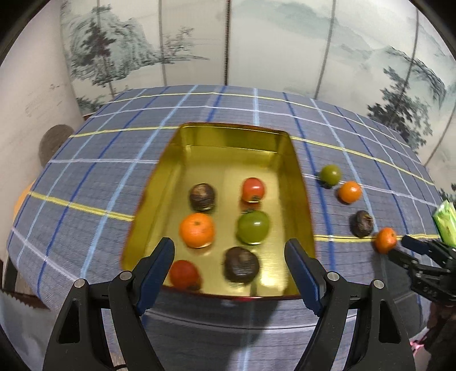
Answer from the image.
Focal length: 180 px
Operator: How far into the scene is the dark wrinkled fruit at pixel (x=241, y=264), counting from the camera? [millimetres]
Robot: 152 millimetres
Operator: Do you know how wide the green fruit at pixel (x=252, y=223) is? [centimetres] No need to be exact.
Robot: 3 centimetres
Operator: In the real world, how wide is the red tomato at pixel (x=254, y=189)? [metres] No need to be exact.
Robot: 0.03 metres
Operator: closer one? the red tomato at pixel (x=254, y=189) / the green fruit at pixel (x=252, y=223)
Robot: the green fruit
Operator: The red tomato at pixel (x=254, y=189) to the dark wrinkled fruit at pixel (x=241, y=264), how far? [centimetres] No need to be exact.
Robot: 9 centimetres
